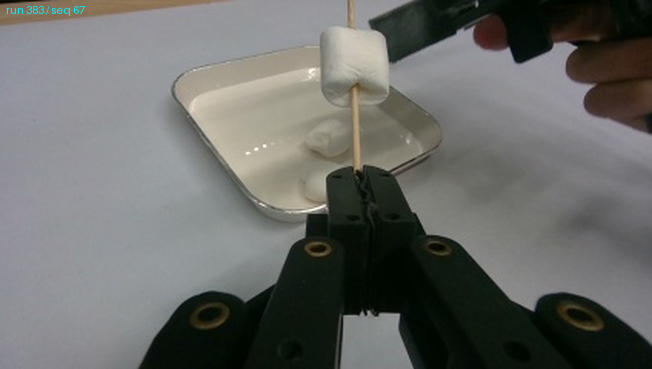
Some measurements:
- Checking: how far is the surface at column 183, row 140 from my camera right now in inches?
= 8.6
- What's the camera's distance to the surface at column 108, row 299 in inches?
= 5.8
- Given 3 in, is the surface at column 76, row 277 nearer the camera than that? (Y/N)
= N.
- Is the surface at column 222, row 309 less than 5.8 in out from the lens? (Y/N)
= Y.
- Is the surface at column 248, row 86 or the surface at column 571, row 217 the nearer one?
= surface at column 571, row 217
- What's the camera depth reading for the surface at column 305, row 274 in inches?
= 2.5
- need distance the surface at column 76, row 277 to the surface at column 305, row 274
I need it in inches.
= 5.6
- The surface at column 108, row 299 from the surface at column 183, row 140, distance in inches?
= 4.2
